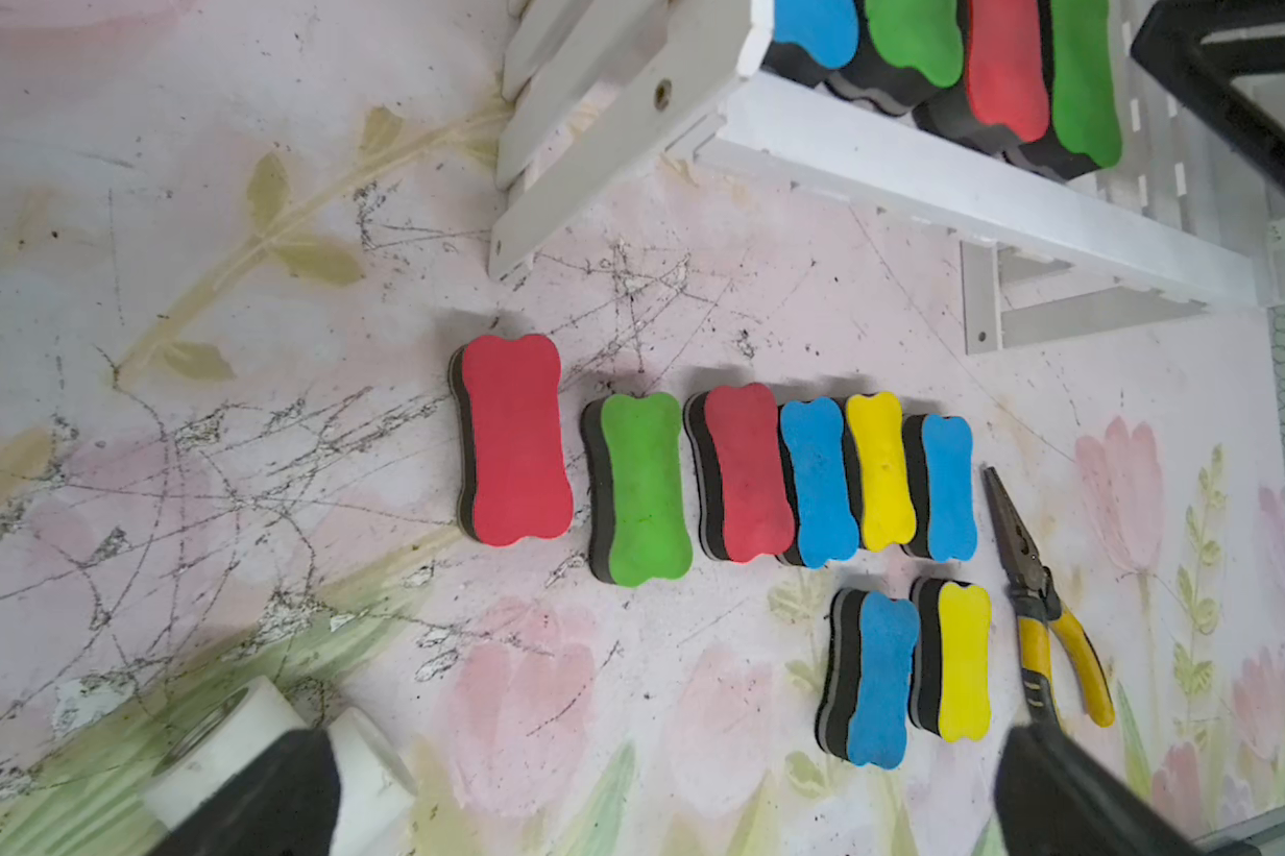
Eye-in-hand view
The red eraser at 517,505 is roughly 35 mm across.
